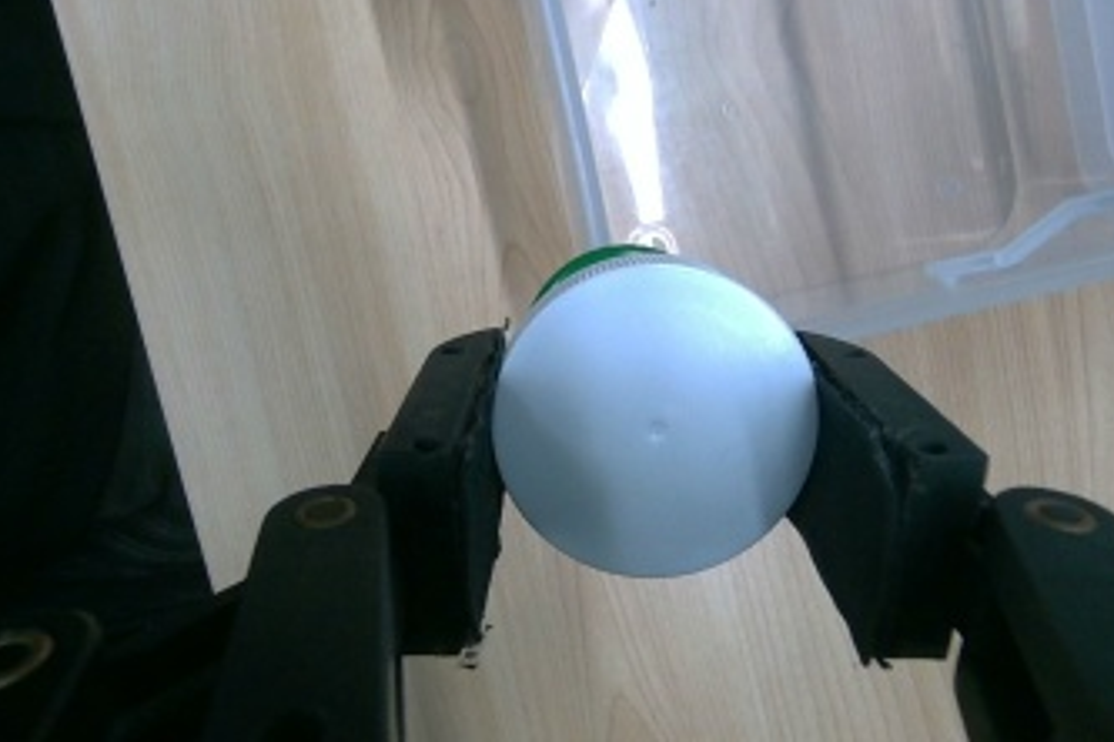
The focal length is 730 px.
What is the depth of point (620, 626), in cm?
27.8
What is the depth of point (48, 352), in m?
0.305
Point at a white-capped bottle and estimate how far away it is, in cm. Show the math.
Pixel: (650, 432)
Edge pixels: (504, 369), (809, 470)
Apparent size = sqrt((809 - 504)^2 + (470 - 369)^2) = 321 px
Actual size: about 3.8 cm
Depth = focal length * actual size / apparent size = 730 * 3.8 / 321 = 8.6 cm
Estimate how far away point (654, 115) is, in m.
0.269
